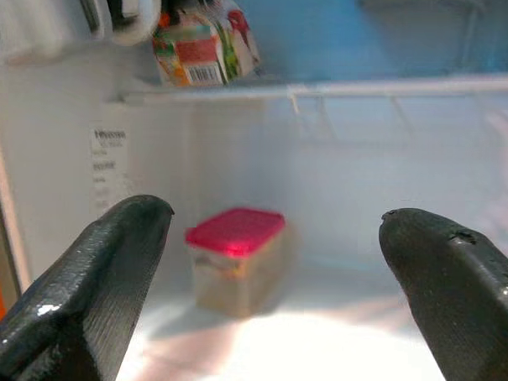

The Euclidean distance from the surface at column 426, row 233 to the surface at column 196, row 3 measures 24.5 cm.
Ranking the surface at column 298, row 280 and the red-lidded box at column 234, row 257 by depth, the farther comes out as the surface at column 298, row 280.
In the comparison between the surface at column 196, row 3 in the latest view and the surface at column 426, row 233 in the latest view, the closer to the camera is the surface at column 426, row 233 in the latest view.
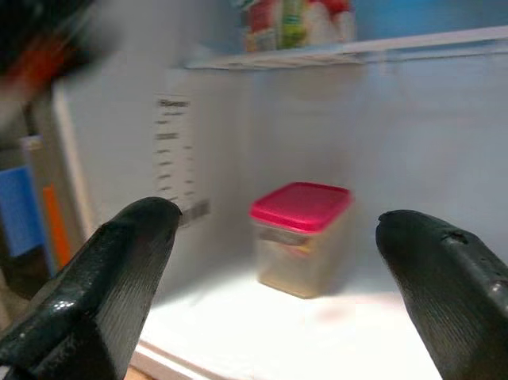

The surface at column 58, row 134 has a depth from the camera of 20.1 cm.
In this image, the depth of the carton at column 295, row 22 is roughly 22.4 cm.
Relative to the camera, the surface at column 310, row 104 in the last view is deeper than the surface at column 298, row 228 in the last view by 7.9 cm.
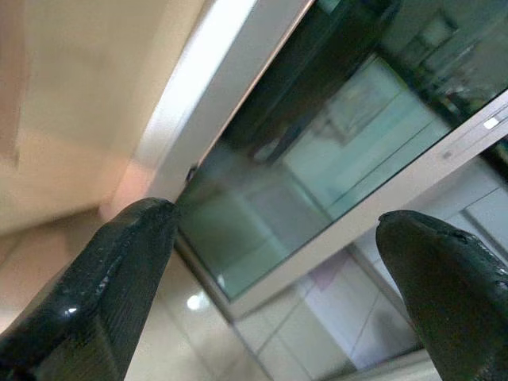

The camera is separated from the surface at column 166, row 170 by 75.7 cm.
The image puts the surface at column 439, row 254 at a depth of 7.4 cm.
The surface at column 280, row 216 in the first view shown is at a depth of 32.1 cm.
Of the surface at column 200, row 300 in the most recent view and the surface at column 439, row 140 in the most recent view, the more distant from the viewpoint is the surface at column 200, row 300 in the most recent view.
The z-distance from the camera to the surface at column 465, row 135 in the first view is 27.3 cm.
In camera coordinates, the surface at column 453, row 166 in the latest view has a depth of 56.0 cm.
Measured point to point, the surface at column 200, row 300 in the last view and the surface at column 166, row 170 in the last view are 43.4 cm apart.
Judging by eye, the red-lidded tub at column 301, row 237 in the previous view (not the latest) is 23.2 cm from the camera.
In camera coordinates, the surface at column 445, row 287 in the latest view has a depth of 7.2 cm.
